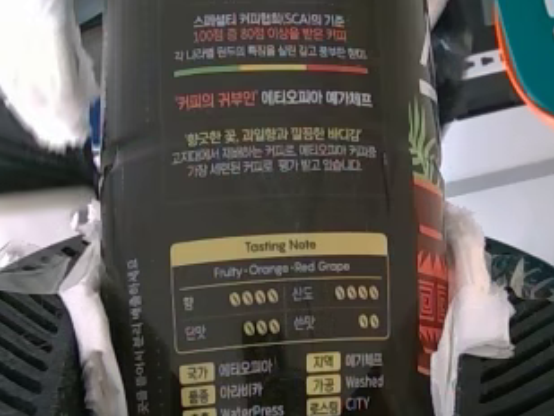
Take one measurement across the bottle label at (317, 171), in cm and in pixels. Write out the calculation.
Physical span: about 5.0 cm
Edges: (102, 175), (437, 169)
Apparent span = sqrt((437 - 102)^2 + (175 - 169)^2) = 335 px
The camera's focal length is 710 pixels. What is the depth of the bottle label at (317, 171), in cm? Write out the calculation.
Distance = focal length * physical span / apparent span = 710 * 5.0 / 335 = 10.6 cm
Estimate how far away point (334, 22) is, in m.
0.10
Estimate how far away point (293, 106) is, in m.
0.10
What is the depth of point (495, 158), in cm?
238.2
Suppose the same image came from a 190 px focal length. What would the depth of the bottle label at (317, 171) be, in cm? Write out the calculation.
Distance = focal length * physical span / apparent span = 190 * 5.0 / 335 = 2.8 cm
